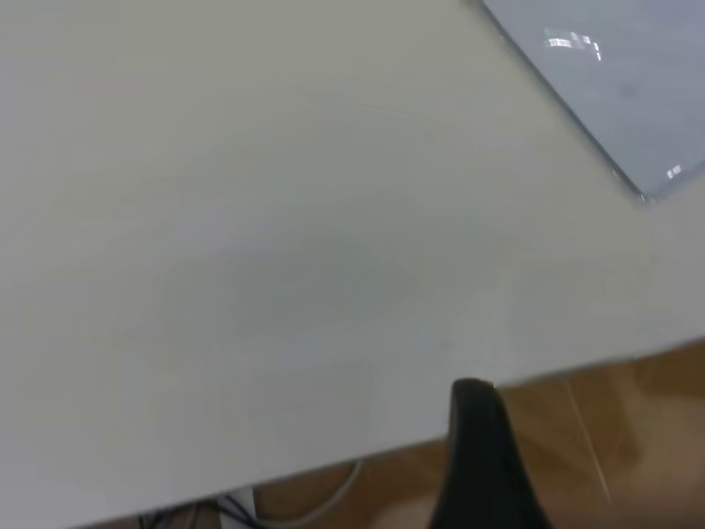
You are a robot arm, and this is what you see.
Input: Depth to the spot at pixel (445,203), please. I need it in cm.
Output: 50 cm
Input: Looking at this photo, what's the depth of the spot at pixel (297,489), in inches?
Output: 50 in
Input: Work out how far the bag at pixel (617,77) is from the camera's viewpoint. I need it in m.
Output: 0.54 m
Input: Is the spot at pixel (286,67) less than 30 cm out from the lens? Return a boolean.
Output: false
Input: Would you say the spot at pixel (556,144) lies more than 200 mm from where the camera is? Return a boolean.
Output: true
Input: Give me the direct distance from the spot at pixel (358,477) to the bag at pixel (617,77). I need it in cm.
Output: 94 cm
